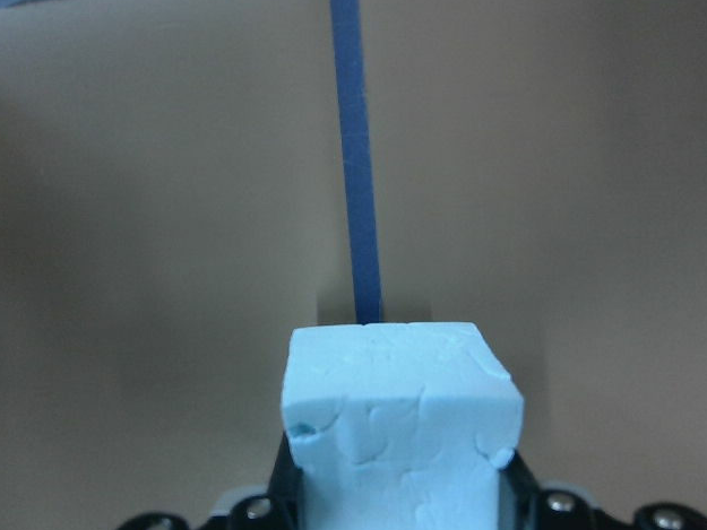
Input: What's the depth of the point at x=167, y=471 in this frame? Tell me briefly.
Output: 20.7 cm from the camera.
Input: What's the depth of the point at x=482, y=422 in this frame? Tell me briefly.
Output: 12.5 cm from the camera.
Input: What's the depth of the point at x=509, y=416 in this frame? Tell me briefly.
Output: 12.5 cm from the camera.
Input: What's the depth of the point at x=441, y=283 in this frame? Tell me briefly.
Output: 19.2 cm from the camera.
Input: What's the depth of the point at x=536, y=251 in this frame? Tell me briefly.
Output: 18.9 cm from the camera.
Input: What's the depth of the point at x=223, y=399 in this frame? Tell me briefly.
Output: 20.3 cm from the camera.
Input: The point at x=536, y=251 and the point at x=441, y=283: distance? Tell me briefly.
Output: Roughly 3.6 cm in a straight line.
